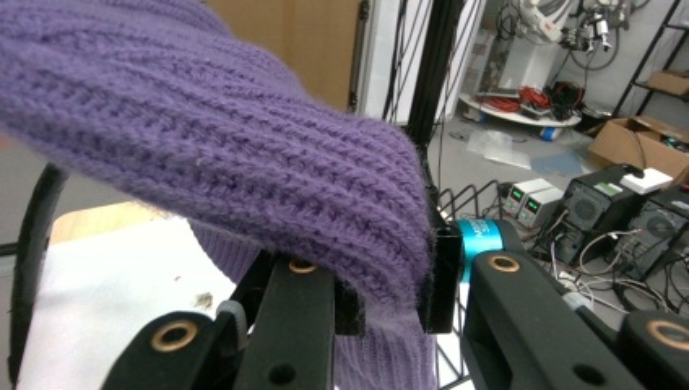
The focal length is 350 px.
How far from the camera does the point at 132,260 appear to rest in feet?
1.498

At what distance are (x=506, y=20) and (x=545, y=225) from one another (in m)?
1.798

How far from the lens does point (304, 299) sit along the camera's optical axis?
63mm

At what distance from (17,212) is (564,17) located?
3.165 metres

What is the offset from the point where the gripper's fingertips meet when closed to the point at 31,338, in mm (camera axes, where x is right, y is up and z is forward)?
(-331, -142, 249)

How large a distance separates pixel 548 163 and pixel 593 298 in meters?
1.152

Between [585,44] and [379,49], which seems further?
[585,44]

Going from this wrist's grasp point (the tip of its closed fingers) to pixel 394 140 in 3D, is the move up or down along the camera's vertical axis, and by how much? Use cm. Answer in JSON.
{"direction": "up", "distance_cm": 2.0}

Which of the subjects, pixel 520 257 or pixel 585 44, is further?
pixel 585 44

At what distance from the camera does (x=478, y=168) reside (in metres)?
2.132

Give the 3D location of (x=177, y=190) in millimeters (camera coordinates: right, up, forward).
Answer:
(-35, 1, 75)

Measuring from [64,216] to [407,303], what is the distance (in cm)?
62.5

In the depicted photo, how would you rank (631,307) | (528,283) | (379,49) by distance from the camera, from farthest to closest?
(379,49) > (631,307) > (528,283)

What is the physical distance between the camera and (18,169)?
167.5 centimetres

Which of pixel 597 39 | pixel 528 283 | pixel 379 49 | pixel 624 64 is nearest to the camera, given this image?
pixel 528 283

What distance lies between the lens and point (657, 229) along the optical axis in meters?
1.325

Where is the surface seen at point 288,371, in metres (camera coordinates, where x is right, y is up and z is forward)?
(-0.008, -0.025, 0.049)

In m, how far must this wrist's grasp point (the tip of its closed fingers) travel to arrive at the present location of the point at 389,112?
1.275

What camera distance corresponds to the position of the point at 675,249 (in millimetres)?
1338

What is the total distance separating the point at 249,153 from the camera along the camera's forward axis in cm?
7.5

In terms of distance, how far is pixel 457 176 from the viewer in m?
2.030

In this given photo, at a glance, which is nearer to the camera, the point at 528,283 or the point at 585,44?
the point at 528,283

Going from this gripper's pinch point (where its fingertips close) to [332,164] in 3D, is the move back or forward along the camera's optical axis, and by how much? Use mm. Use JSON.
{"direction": "back", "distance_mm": 34}

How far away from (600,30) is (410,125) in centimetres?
182.0

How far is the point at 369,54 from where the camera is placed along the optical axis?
73.91 inches

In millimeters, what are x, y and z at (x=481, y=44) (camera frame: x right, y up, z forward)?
(1019, 1110, 2605)

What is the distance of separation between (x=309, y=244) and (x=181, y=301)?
15.77 inches
